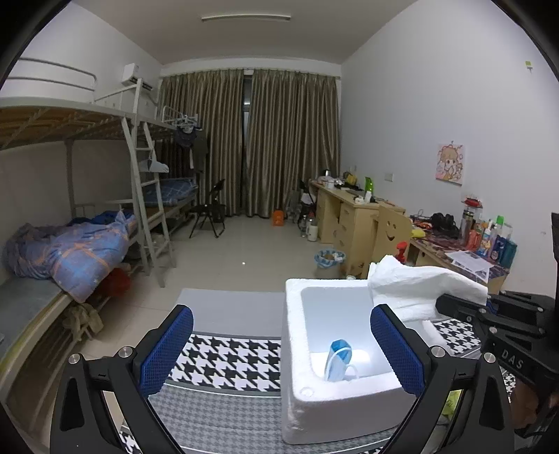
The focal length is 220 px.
What is the distance between the surface at <425, 129> and the surface at <284, 126>, measured point to point?
A) 2.52 meters
B) 1.65 meters
C) 5.88 meters
D) 3.85 meters
A
At what distance from the camera does the surface at <409, 103> appear?
A) 0.34 meters
B) 0.72 meters
C) 1.52 meters
D) 0.16 meters
C
Which object has the greater depth, the surface at <392, 90> or the surface at <284, 126>?
A) the surface at <284, 126>
B) the surface at <392, 90>
A
Can you tell how far the surface at <436, 228> is from the camera?
A) 2.62 meters
B) 5.70 meters
C) 12.39 meters
D) 1.21 meters
D
I want to know how far the surface at <288, 168> is from the camera.
A) 3.63 meters
B) 7.88 meters
C) 1.67 meters
A
